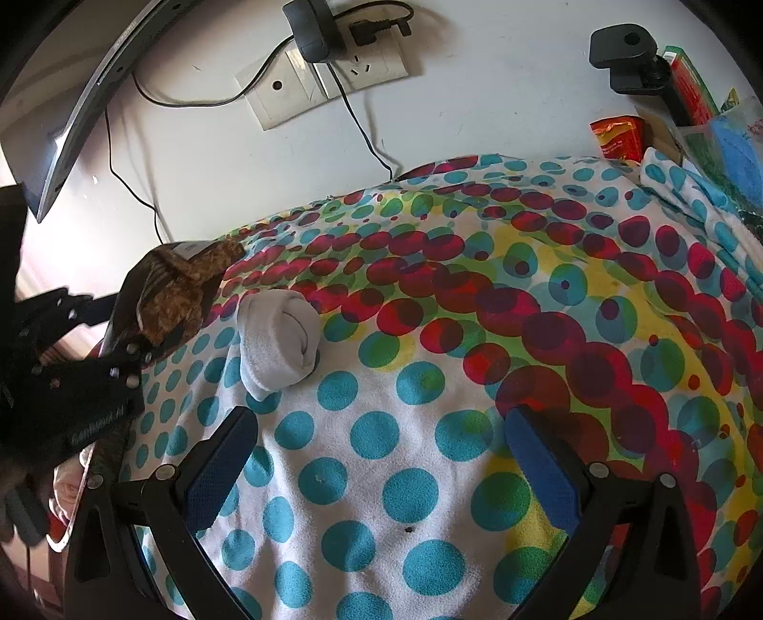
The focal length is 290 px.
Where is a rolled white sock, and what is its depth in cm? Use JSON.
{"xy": [282, 334], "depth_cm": 14.1}
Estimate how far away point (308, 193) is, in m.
0.329
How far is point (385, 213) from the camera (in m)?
0.261
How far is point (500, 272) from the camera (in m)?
0.167
